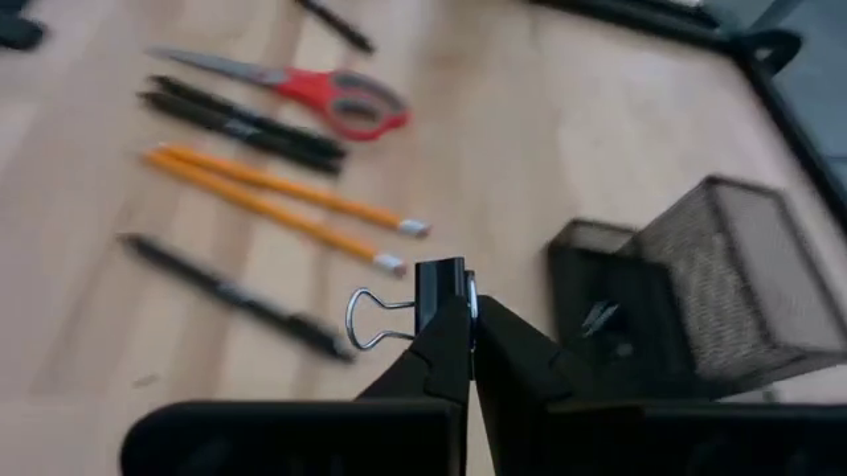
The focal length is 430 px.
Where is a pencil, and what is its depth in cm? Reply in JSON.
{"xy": [192, 173], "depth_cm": 26.5}
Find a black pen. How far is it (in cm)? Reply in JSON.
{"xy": [295, 324], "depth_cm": 23.3}
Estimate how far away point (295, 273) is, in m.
0.254
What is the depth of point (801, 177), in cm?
45.7
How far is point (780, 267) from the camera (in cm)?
23.6
